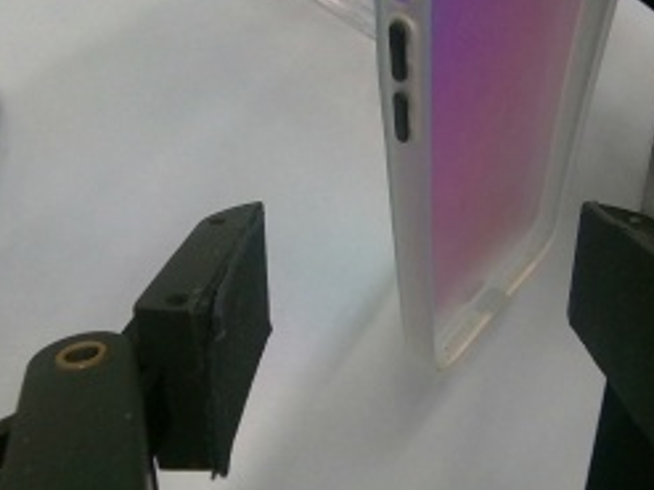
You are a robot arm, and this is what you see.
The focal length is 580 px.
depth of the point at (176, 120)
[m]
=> 0.239
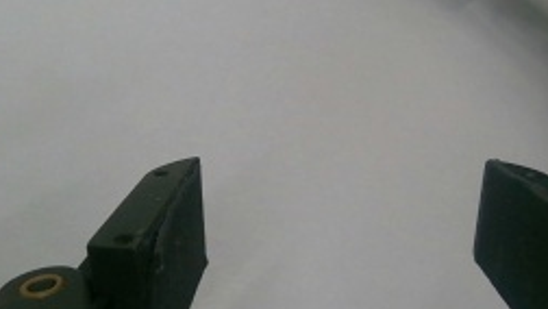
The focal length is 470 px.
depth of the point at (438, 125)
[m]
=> 0.261
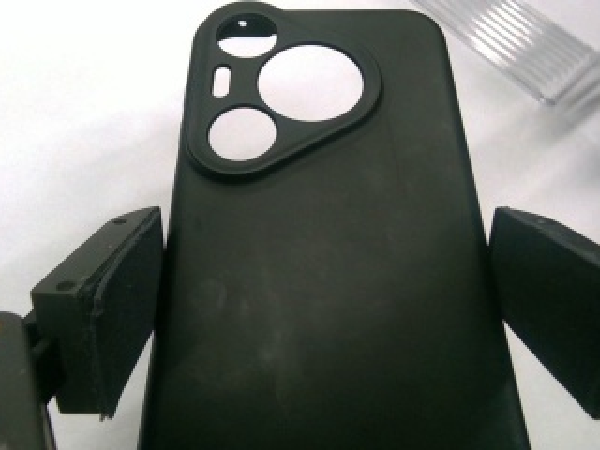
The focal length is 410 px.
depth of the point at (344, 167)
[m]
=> 0.099
